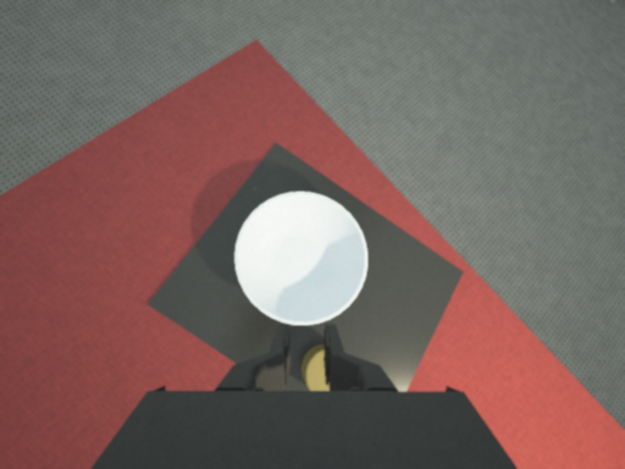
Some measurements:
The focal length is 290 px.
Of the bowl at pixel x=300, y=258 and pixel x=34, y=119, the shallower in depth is the bowl at pixel x=300, y=258.
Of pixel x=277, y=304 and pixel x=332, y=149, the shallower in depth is pixel x=277, y=304.
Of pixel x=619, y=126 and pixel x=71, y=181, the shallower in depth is pixel x=71, y=181.
